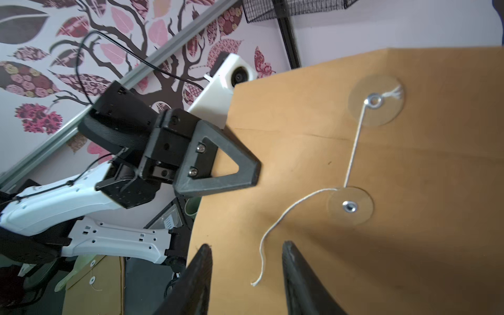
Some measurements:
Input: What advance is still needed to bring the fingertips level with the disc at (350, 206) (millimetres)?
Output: 6 mm
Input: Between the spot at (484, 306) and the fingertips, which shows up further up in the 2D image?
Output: the fingertips
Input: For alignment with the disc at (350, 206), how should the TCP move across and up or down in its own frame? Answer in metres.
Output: right by 0.053 m; up by 0.025 m
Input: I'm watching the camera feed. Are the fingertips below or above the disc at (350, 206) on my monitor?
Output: below
